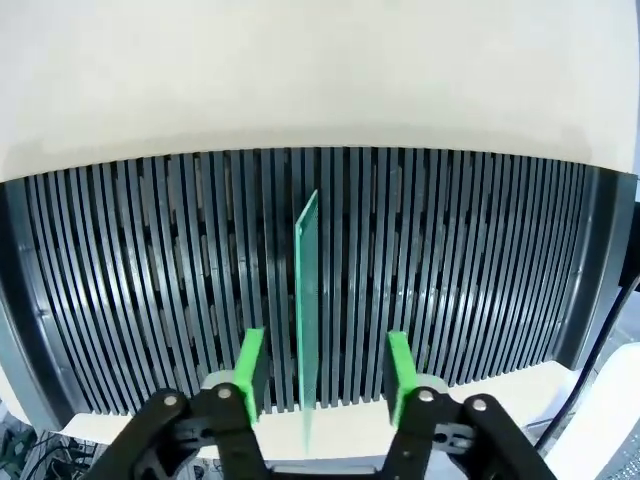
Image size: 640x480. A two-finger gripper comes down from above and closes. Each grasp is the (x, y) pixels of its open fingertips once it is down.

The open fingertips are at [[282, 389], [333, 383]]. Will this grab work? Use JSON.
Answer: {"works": false, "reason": "off_balance"}

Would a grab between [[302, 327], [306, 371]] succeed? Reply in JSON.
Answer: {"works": false, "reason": "too_narrow"}

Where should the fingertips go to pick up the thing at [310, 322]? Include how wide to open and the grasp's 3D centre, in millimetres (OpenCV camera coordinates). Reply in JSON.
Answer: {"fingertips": [[274, 307], [330, 303]], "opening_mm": 33, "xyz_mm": [-10, 33, 205]}

